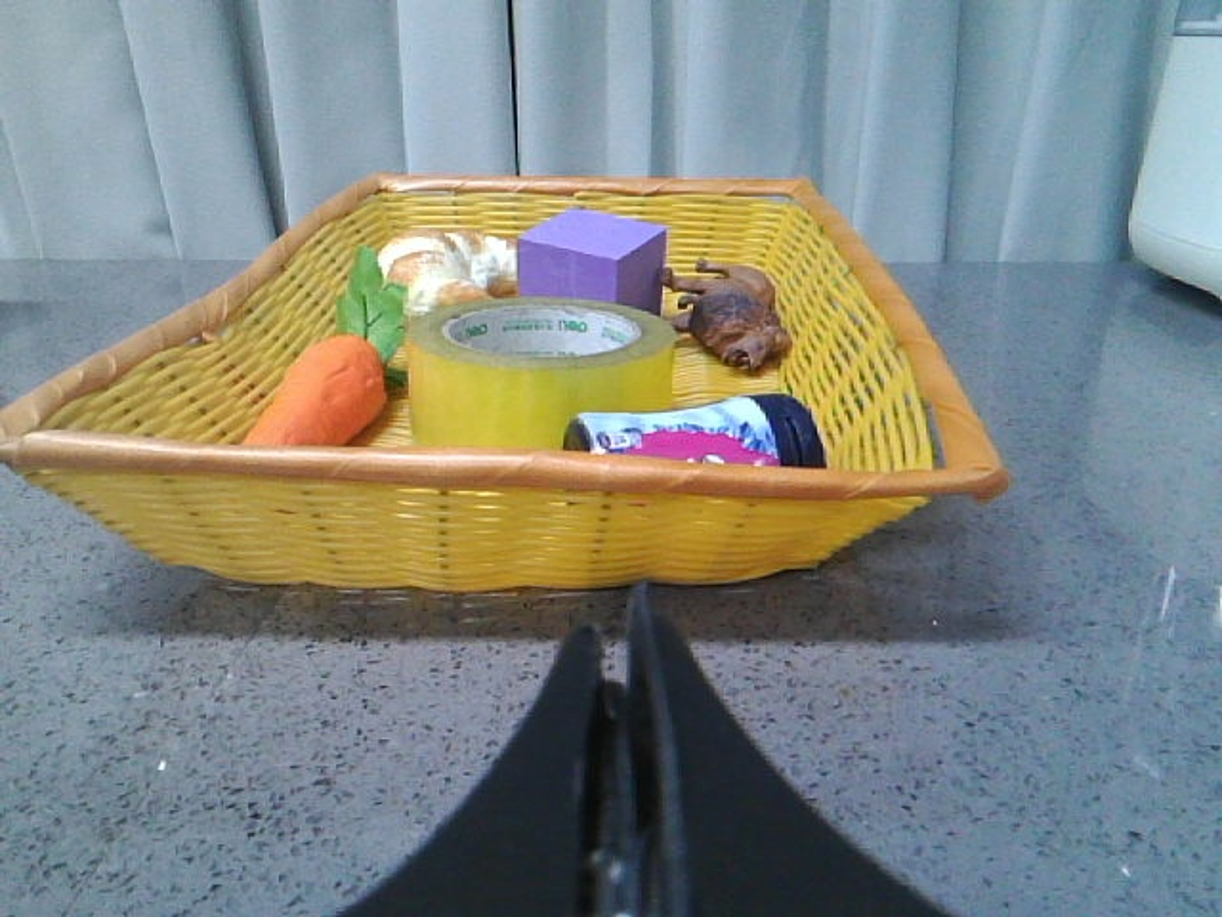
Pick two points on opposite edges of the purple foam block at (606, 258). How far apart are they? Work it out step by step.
Actual span: about 7.9 cm
Edge pixels: (517, 246), (663, 267)
Span in the image = sqrt((663 - 517)^2 + (267 - 246)^2) = 148 px
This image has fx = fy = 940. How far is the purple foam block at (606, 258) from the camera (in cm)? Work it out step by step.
Distance = focal length * actual span / span in the image = 940 * 7.9 / 148 = 50.2 cm
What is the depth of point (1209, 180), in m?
0.564
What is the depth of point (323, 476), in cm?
25.3
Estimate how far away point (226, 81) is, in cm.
71.4
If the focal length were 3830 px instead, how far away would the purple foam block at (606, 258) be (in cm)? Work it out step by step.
Distance = focal length * actual span / span in the image = 3830 * 7.9 / 148 = 204.4 cm
